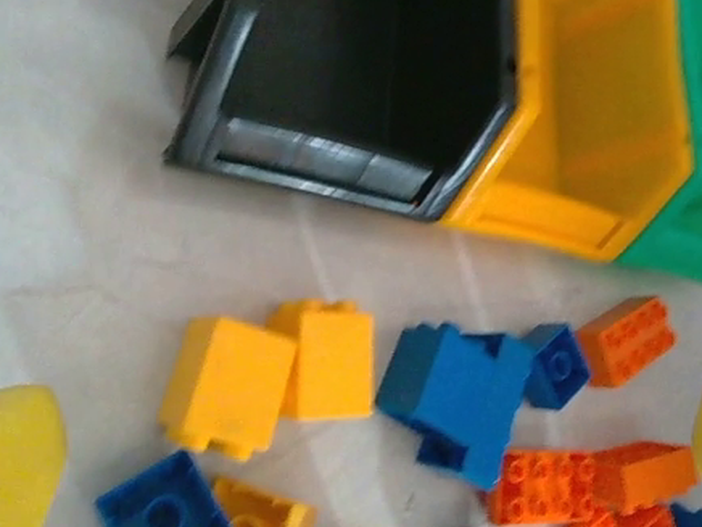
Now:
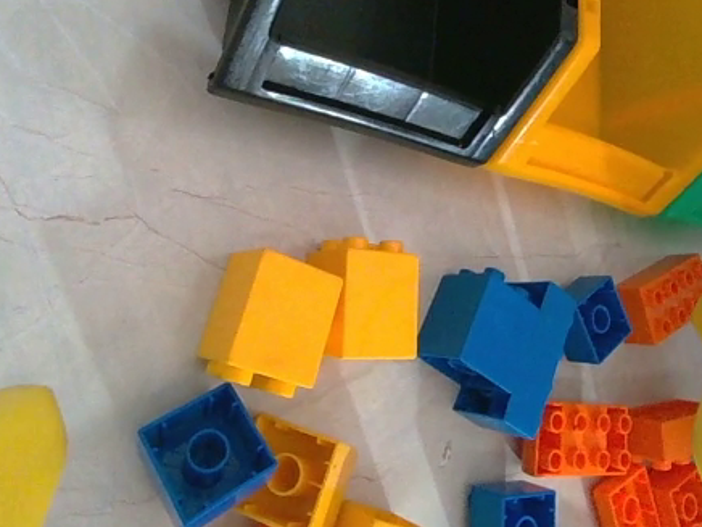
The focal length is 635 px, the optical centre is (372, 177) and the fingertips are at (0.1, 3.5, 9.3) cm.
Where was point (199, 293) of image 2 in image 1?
[158, 360]
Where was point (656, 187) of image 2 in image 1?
[609, 235]
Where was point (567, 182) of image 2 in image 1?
[521, 234]
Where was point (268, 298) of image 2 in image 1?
[222, 364]
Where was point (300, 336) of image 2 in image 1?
[255, 398]
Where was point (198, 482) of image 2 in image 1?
out of view
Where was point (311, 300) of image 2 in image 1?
[265, 363]
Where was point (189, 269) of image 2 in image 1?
[148, 337]
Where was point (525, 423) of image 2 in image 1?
[482, 475]
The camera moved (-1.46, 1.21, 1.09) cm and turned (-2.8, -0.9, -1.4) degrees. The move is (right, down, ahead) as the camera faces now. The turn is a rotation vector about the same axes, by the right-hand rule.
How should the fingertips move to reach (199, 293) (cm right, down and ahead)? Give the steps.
Match in image 1: (158, 360)
Lens distortion: small
Corrected for the turn = (158, 360) rotated by (2.8, 0.9, 1.4) degrees = (168, 321)
Parallax in x = 168 - 199 = -31 px
Pixels from centre = 168 - 372 = -204 px
Depth = (focal length * move right - pixels from centre * move ahead) / parallax = (635 * (-1.46) - (-204) * 1.09) / (-31) = (-927.1 - (-222.36)) / (-31) = -704.74 / (-31) = 22.7 cm
Right of the camera = (x - centre x) * depth / focal length = (199 - 372) * 22.7 / 635 = -6.2 cm
Down from the camera = (y - centre y) * depth / focal length = (293 - 177) * 22.7 / 635 = 4.1 cm
Offset = (right, down, depth) - fingertips = (-6.2, 4.1, 22.7) - (0.1, 3.5, 9.3) = (-6.3, 0.6, 13.4) cm
Between the fingers? no
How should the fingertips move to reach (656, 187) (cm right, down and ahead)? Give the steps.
Match in image 1: (609, 235)
Lens distortion: small
Corrected for the turn = (609, 235) rotated by (2.8, 0.9, 1.4) degrees = (618, 210)
Parallax in x = 618 - 656 = -38 px
Pixels from centre = 618 - 372 = 246 px
Depth = (focal length * move right - pixels from centre * move ahead) / parallax = (635 * (-1.46) - 246 * 1.09) / (-38) = (-927.1 - 268.14) / (-38) = -1195.24 / (-38) = 31.5 cm
Right of the camera = (x - centre x) * depth / focal length = (656 - 372) * 31.5 / 635 = 14.1 cm
Down from the camera = (y - centre y) * depth / focal length = (187 - 177) * 31.5 / 635 = 0.5 cm
Offset = (right, down, depth) - fingertips = (14.1, 0.5, 31.5) - (0.1, 3.5, 9.3) = (14.0, -3.0, 22.2) cm
Between the fingers? no
